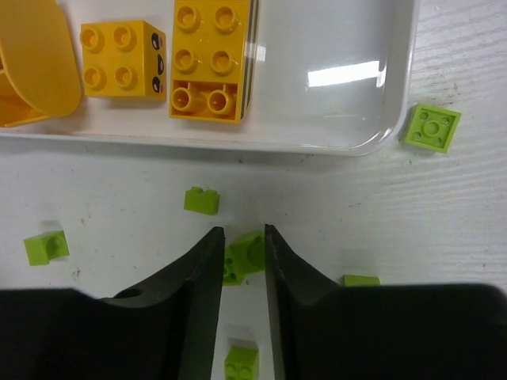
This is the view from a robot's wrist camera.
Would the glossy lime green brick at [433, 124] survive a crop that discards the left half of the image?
yes

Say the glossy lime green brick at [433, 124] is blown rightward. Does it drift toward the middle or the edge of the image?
the edge

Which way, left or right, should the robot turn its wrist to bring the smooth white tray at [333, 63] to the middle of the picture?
right

